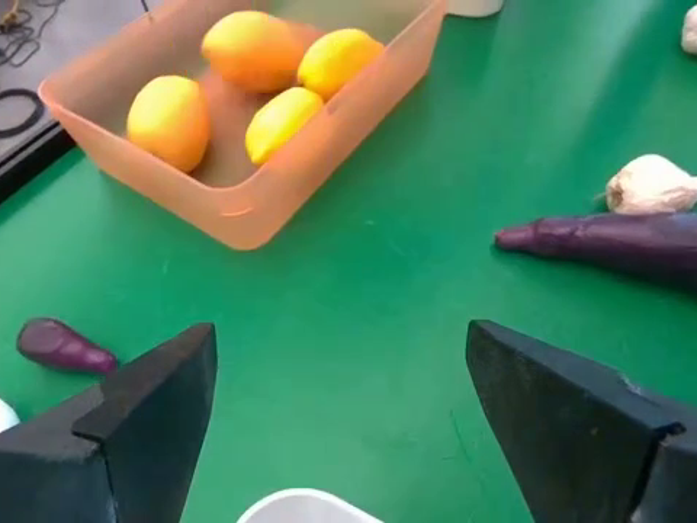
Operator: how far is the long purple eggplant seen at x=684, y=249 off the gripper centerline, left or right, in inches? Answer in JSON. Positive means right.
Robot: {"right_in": 7.3}
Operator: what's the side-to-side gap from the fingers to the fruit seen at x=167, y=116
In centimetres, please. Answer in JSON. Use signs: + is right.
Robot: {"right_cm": -9.6}
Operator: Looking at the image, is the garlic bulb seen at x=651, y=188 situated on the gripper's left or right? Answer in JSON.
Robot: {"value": "right"}
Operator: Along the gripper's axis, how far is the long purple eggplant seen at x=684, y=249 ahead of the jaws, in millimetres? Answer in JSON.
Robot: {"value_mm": 127}
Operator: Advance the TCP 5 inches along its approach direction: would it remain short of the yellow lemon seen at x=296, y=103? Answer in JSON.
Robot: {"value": true}
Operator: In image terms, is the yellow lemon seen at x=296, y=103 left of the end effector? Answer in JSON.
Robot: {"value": true}
